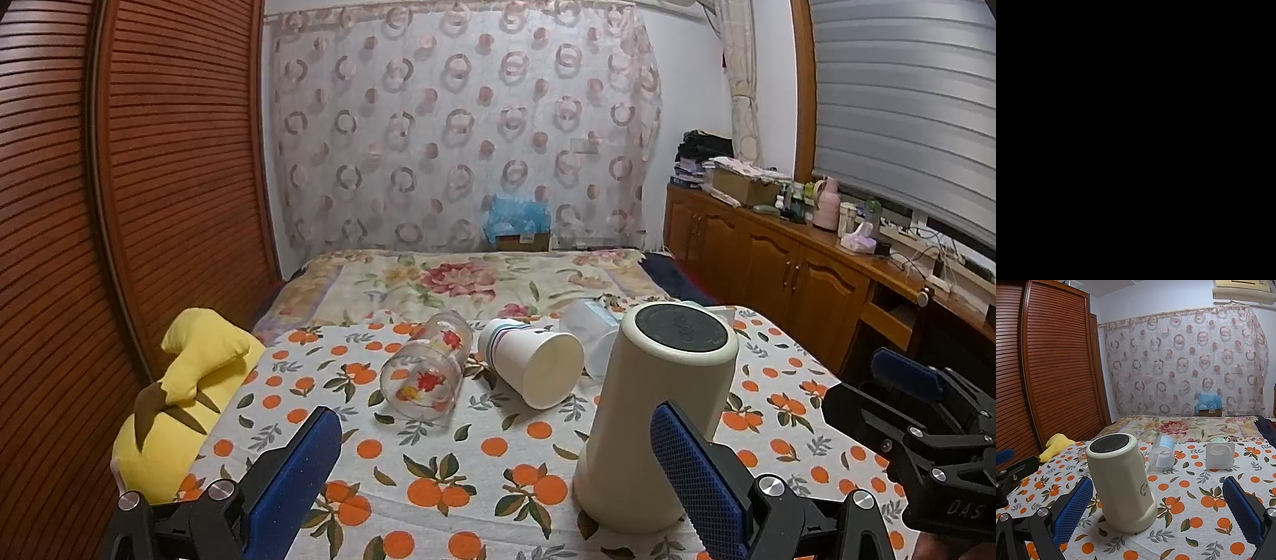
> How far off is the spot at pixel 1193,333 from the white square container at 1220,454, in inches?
Approx. 80.9 inches
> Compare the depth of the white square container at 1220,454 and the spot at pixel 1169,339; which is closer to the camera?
The white square container at 1220,454
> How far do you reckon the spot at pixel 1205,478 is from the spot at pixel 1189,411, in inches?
Approx. 79.0 inches
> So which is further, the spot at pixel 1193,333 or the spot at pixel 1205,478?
The spot at pixel 1193,333
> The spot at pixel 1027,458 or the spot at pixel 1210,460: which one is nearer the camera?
The spot at pixel 1027,458
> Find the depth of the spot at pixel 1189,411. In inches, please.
Approx. 85.9 inches
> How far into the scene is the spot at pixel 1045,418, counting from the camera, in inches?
Approx. 37.5 inches
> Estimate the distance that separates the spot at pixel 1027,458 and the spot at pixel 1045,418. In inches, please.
Approx. 37.4 inches
